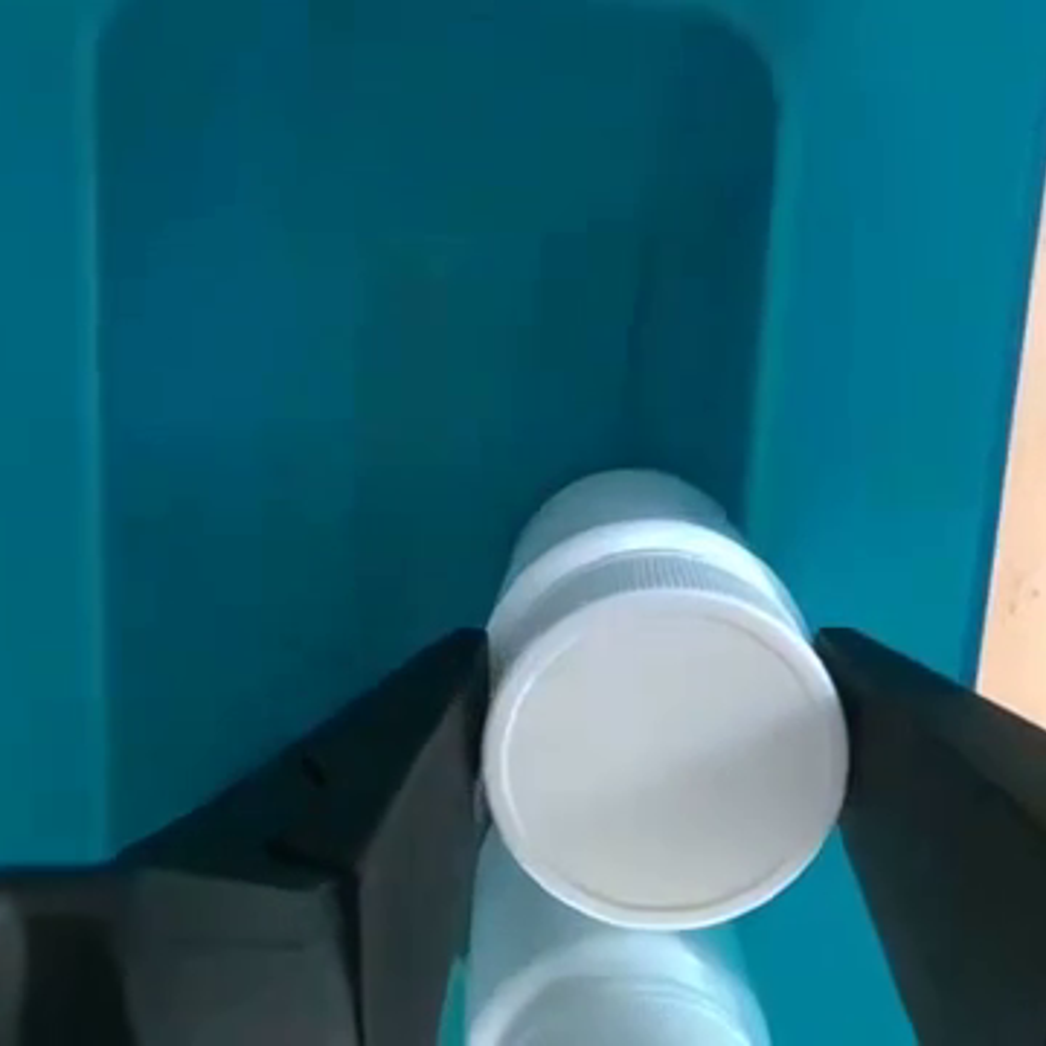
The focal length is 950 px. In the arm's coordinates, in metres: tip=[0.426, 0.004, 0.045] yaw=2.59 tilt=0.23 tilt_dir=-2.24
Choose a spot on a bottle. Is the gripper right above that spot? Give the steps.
Bottle: pixel (663, 730)
Where the gripper would land: (673, 681)
Offset right in the image ~ -0.002 m
Offset up in the image ~ 0.000 m
Image right, in the arm's axes = (cos(yaw), sin(yaw)) = (cos(2.59), sin(2.59)) = (-0.852, 0.524)
Image up, in the arm's axes = (-sin(yaw), cos(yaw)) = (-0.524, -0.852)
Move = offset right * image right + offset up * image up = -0.002 * (-0.852, 0.524) + 0.000 * (-0.524, -0.852) = (0.002, -0.001) m
Target = tip + move = (0.426, 0.004) + (0.002, -0.001) = (0.428, 0.003) m
Length of the move = sqrt(0.002**2 + (-0.001)**2) = 0.002 m
Lined up (within 0.02 m)? 0.002 < 0.02, so yes
